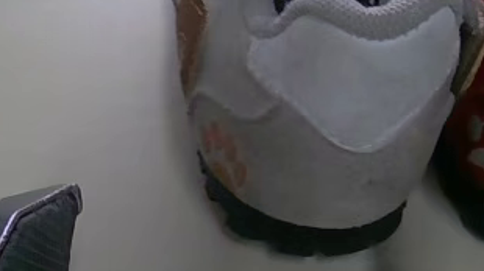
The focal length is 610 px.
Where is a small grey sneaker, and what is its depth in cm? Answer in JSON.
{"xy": [334, 27], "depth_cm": 11.0}
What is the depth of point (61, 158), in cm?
16.5
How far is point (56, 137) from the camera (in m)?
0.170
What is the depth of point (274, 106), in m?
0.118
